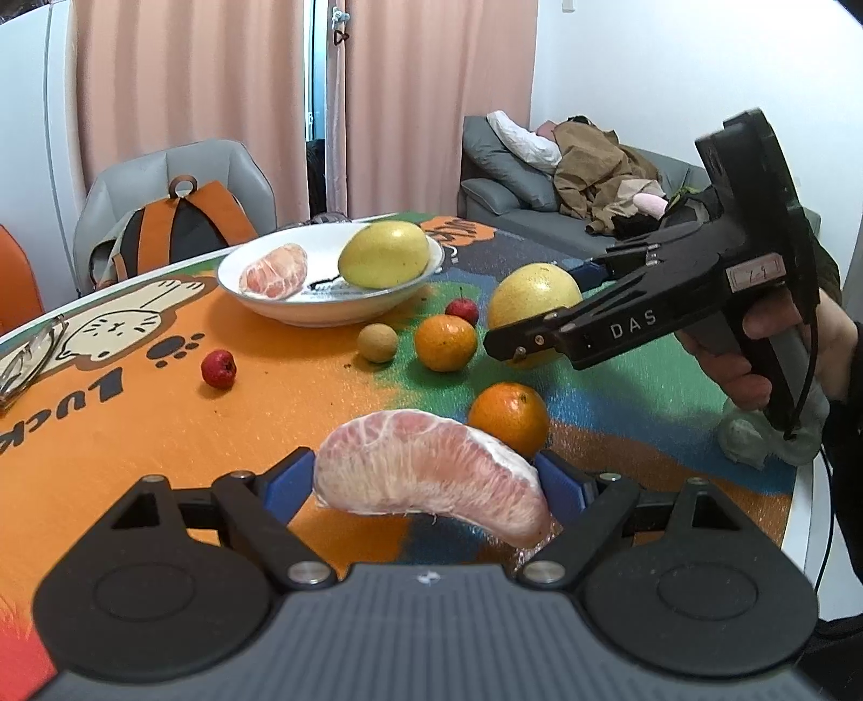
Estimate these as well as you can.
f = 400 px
**Question:** If a radar at the camera scanned the scene, which of the peeled pink pomelo segment or the brown longan would give the longer echo delay?
[A] the brown longan
[B] the peeled pink pomelo segment
**Answer:** [A]

**Question:** Zoomed in at the bottom of this image and scrolling up, which of the peeled pink pomelo segment or the brown longan comes into view first?
[A] the peeled pink pomelo segment
[B] the brown longan
**Answer:** [A]

**Question:** If a sonar at the camera pinged, whose echo would come back last, the peeled pink pomelo segment or the brown longan?
[A] the peeled pink pomelo segment
[B] the brown longan
**Answer:** [B]

